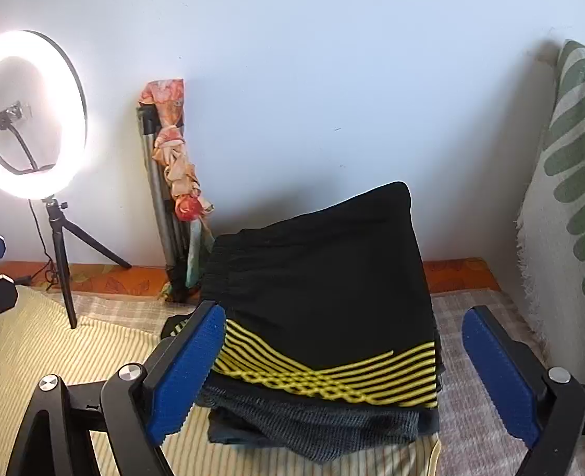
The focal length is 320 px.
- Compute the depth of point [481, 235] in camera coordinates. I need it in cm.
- Looks like 51.2 centimeters.
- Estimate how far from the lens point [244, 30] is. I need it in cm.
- Looks like 32.1 centimeters.
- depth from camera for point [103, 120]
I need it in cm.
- The camera is 38.3 centimeters from point [103, 120].
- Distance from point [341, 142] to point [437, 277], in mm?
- The distance is about 285 millimeters.
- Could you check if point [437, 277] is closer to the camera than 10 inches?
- No
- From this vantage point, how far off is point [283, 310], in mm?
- Its depth is about 295 millimeters.
